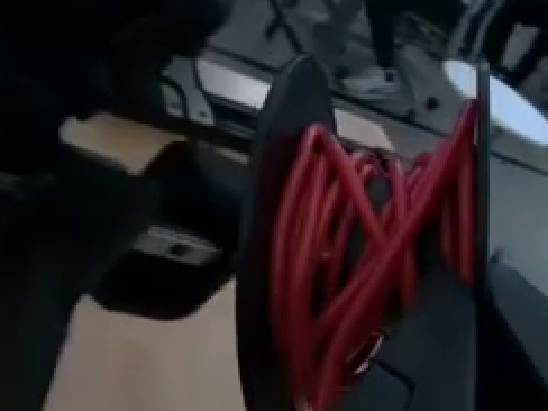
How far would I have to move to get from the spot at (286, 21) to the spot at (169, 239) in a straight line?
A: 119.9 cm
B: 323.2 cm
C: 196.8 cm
B: 323.2 cm
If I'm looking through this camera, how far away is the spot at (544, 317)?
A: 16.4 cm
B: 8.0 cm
B: 8.0 cm
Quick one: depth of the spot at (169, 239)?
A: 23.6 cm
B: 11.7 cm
A: 23.6 cm
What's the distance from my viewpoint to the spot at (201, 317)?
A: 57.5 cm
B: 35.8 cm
A: 57.5 cm
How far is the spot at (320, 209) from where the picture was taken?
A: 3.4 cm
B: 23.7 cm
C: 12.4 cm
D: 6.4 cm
C: 12.4 cm
